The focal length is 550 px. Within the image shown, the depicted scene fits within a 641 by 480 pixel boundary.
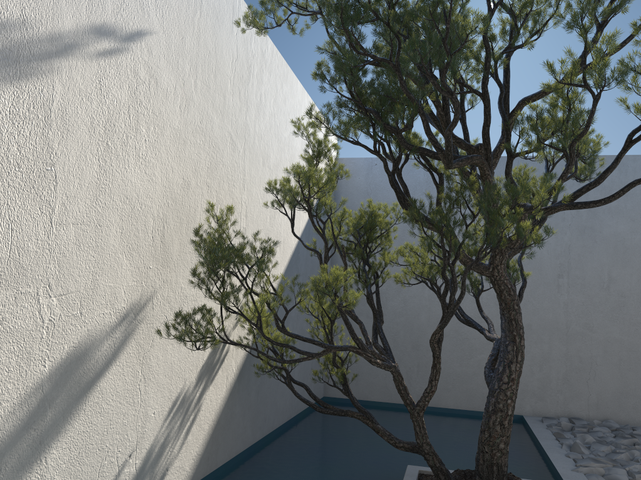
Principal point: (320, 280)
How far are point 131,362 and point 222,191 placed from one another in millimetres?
1295

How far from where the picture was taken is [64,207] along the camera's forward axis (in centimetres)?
204

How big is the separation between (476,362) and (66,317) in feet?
15.5

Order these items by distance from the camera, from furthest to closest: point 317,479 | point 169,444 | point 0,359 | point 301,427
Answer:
point 301,427, point 317,479, point 169,444, point 0,359

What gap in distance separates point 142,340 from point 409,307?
399cm

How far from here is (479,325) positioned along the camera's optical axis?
3.53 m

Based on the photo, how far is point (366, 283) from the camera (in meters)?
3.65

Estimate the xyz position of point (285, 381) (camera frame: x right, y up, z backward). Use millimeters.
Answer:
(-217, -635, -3459)

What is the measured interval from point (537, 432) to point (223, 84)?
398cm

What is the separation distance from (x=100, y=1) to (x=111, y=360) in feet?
4.76

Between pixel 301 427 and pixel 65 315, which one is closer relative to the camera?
pixel 65 315

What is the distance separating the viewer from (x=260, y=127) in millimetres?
3971

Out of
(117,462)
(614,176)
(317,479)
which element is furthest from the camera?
(614,176)

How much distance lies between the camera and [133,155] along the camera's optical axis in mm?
2449

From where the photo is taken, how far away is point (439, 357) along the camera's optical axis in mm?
3058

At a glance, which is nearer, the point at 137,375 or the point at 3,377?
the point at 3,377

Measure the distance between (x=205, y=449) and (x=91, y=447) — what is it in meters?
1.12

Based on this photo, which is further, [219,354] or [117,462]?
[219,354]

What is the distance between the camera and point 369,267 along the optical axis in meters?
3.75

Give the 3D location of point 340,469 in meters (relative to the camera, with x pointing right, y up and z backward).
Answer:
(0.14, -1.29, -3.77)

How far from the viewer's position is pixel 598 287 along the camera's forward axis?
5695 millimetres

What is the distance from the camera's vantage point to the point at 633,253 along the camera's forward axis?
563 centimetres

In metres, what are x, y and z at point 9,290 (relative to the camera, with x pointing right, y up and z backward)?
(-1.01, -0.04, -1.80)
